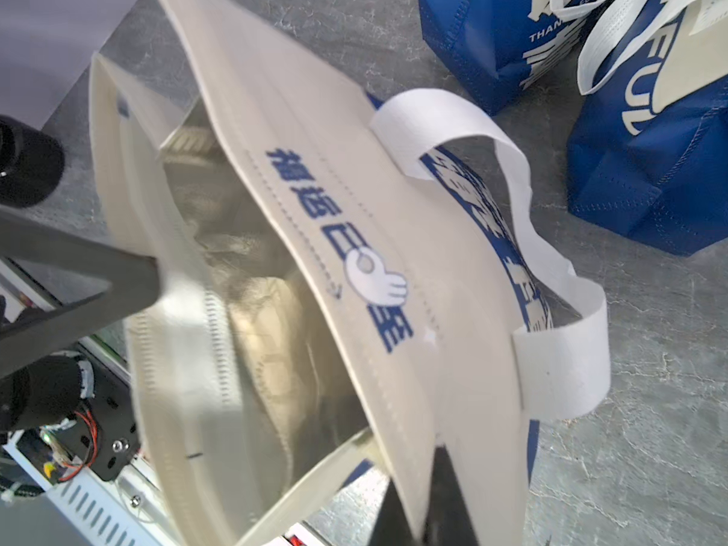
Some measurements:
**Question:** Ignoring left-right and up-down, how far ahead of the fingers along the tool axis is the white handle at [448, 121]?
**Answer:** about 9.1 cm

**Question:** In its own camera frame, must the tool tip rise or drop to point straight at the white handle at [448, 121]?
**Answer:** up

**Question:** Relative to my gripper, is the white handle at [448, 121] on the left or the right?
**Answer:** right

